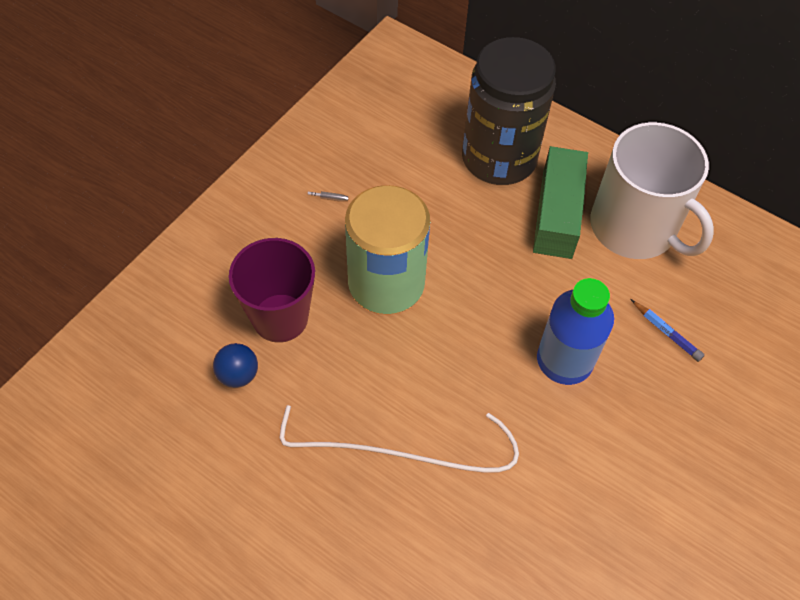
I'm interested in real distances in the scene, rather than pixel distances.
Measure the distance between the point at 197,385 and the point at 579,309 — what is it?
13.60 inches

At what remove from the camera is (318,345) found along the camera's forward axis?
0.837 m

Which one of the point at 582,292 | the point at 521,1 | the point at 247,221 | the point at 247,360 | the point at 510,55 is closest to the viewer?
the point at 582,292

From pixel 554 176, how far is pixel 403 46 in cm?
26.8

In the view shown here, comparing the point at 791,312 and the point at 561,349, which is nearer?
the point at 561,349

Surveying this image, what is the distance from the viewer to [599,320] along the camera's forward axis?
74.4 cm

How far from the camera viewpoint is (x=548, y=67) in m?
0.836

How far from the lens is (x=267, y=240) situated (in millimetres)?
800

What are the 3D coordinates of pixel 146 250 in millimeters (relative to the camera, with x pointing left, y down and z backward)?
(249, -49, -886)

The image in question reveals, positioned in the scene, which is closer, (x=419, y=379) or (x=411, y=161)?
(x=419, y=379)

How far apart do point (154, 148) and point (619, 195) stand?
1.398 meters

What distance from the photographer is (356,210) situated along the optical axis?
781 mm

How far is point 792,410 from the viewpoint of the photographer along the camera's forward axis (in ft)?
2.671

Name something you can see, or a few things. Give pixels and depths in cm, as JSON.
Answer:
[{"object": "block", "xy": [561, 203], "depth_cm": 87.5}, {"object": "ball", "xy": [235, 365], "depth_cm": 78.3}]

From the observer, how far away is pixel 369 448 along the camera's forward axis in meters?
0.782

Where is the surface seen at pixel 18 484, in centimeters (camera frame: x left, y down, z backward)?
(32.3, 15.6, -76.3)

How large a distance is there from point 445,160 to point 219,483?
40.8 cm

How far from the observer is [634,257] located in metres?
0.892
